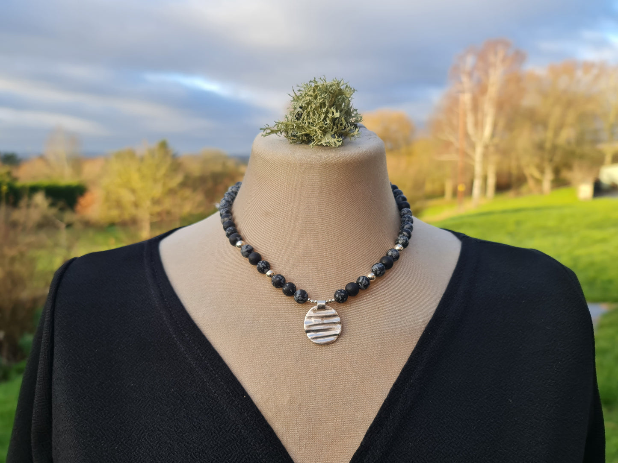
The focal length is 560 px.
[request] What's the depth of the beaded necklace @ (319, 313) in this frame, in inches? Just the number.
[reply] 15.0
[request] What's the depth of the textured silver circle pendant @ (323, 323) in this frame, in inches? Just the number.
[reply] 14.8
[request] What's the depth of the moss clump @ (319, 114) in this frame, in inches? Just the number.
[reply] 15.5
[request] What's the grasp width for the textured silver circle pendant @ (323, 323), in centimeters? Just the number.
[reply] 2.4
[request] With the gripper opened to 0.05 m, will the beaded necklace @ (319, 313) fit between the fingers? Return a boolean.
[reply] false
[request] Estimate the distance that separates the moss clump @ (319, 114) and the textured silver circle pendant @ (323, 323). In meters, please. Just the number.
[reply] 0.145
